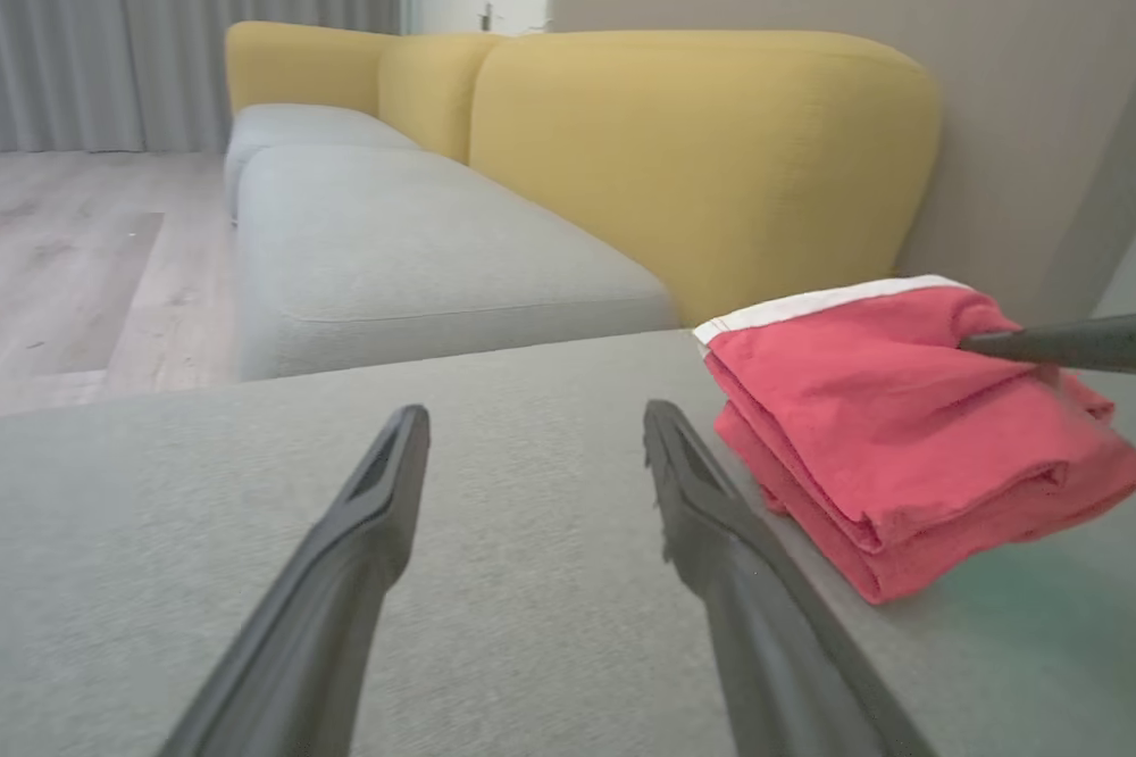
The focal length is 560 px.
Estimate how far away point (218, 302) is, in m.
1.39
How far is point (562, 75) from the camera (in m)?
1.13
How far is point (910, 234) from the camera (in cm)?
82.5
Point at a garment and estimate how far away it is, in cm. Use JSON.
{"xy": [895, 439], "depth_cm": 26.6}
